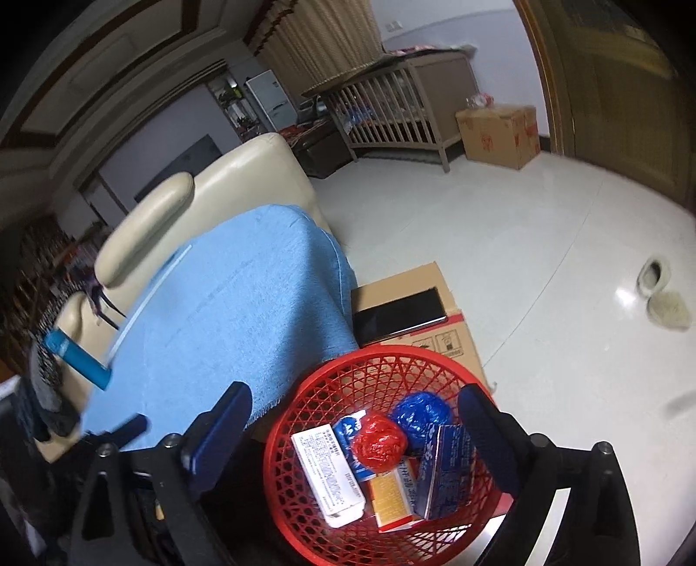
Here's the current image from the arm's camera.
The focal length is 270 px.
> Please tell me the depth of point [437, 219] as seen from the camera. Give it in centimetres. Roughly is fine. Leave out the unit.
133
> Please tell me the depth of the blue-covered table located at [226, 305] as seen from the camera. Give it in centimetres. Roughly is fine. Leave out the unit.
39
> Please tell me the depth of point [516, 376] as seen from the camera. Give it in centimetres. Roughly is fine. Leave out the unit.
68
